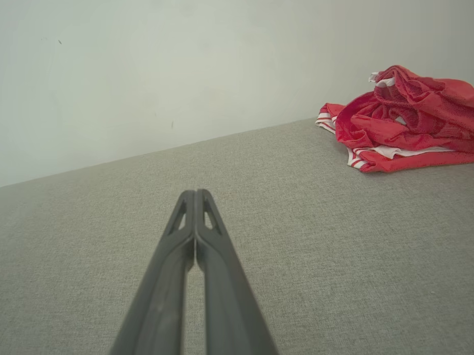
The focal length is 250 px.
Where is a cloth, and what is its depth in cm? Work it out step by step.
Pixel: (423, 123)
Opposite edges: (420, 77), (429, 165)
Size in the image = sqrt((429 - 420)^2 + (165 - 77)^2) = 88 px
Actual size: about 9.9 cm
Depth = focal length * actual size / size in the image = 250 * 9.9 / 88 = 28.1 cm
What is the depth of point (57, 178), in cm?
48.6
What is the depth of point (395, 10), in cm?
48.0
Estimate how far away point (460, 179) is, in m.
0.244
